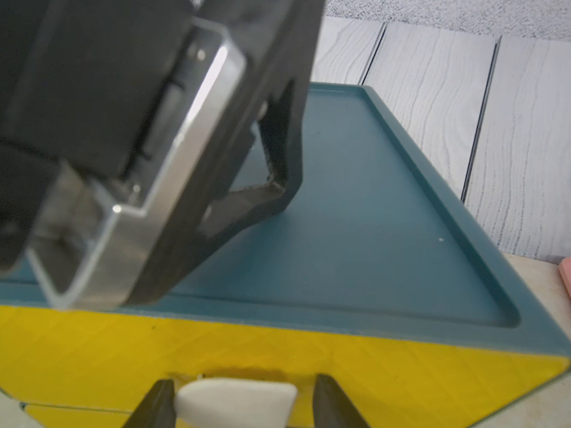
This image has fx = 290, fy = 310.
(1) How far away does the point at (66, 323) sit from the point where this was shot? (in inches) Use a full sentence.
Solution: From the viewpoint of this photo, the point at (66, 323) is 2.9 inches away.
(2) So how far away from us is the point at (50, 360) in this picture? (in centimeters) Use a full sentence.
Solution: The distance from the camera to the point at (50, 360) is 8.4 centimeters.
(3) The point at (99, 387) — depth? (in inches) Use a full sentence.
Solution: In this image, the depth of the point at (99, 387) is roughly 3.8 inches.
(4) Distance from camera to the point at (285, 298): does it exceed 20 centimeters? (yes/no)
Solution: No
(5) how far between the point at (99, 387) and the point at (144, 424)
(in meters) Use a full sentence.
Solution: Between the point at (99, 387) and the point at (144, 424), the distance is 0.047 meters.
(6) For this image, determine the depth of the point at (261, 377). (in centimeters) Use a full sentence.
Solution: The range from the camera to the point at (261, 377) is 9.3 centimeters.
